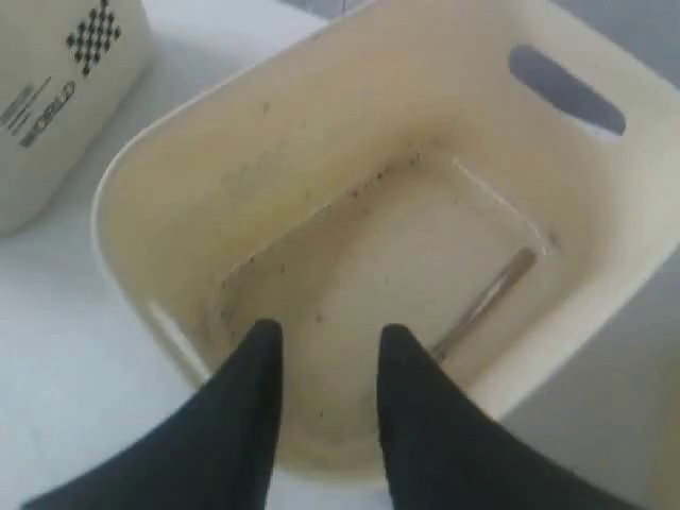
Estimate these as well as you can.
Is the point at (307,191) more distant from the camera than 85 cm?
(a) No
(b) Yes
Answer: (a) No
Is the point at (432,228) more distant from the camera than 17 cm?
(a) No
(b) Yes
Answer: (b) Yes
Is the slim steel utensil @ (487,300) more distant from the camera than 50 cm?
(a) No
(b) Yes
Answer: (a) No
Is the triangle bin @ (139,181) more distant from the camera than 50 cm?
(a) No
(b) Yes
Answer: (a) No
